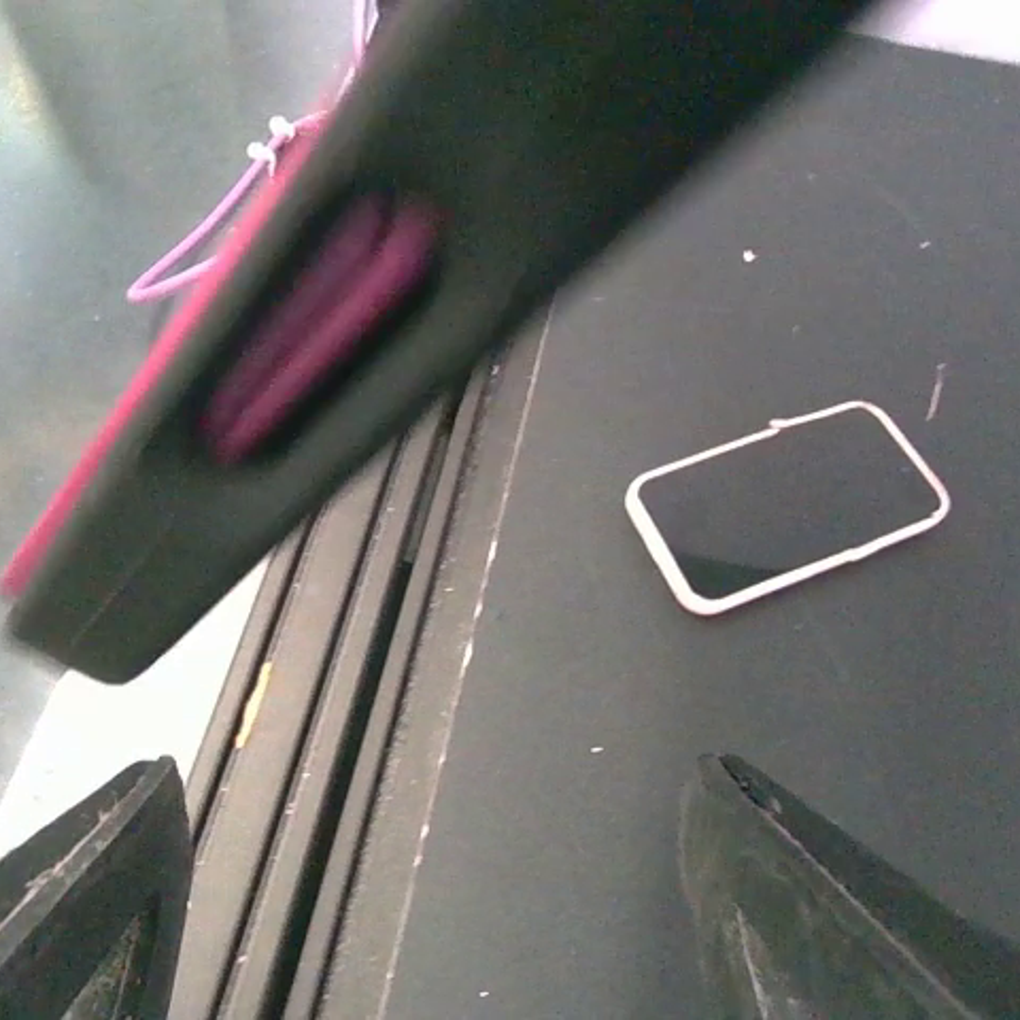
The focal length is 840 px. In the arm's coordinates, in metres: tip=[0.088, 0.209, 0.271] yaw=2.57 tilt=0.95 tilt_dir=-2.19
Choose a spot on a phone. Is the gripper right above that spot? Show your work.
Phone: at (819, 489)
Spot straight below the gripper: (385, 912)
Gap right in the picture ≈ 0.215 m
Gap up in the picture ≈ 0.196 m
Picture right, in the arm's axes = (cos(yaw), sin(yaw)) = (cos(2.57), sin(2.57)) = (-0.841, 0.541)
Picture up, in the arm's axes = (-sin(yaw), cos(yaw)) = (-0.541, -0.841)
Move = gap right · picture right + gap up · picture up = 0.215 · (-0.841, 0.541) + 0.196 · (-0.541, -0.841) = (-0.287, -0.049) m
Target = tip + move = (0.088, 0.209) + (-0.287, -0.049) = (-0.199, 0.160) m
Distance to move = √((-0.287)² + (-0.049)²) = 0.291 m
Lined up (within 0.02 m)? 0.291 ≥ 0.02, so no
